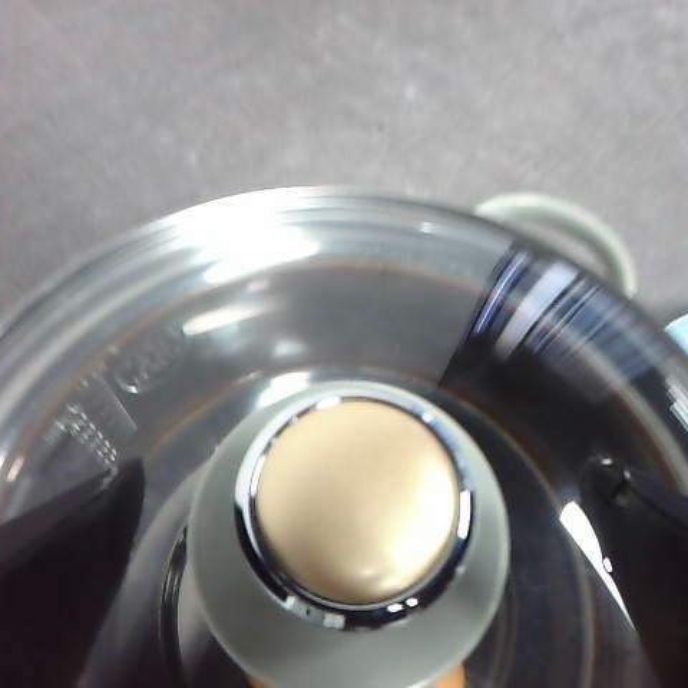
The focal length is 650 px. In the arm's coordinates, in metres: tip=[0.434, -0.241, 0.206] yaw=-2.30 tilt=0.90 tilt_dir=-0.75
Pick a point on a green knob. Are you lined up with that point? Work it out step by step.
Green knob: pixel (353, 521)
Spot straight below the gripper: (365, 476)
Error right in the picture ≈ -0.003 m
Error up in the picture ≈ -0.009 m
Picture right, in the arm's axes = (cos(yaw), sin(yaw)) = (cos(-2.30), sin(-2.30)) = (-0.666, -0.746)
Picture up, in the arm's axes = (-sin(yaw), cos(yaw)) = (0.746, -0.666)
Move = error right * picture right + error up * picture up = -0.003 * (-0.666, -0.746) + (-0.009) * (0.746, -0.666) = (-0.005, 0.008) m
New position = tip + move = (0.434, -0.241) + (-0.005, 0.008) = (0.429, -0.233) m
Distance to move = sqrt((-0.005)^2 + 0.008^2) = 0.009 m
Lined up (within 0.02 m)? 0.009 < 0.02, so yes
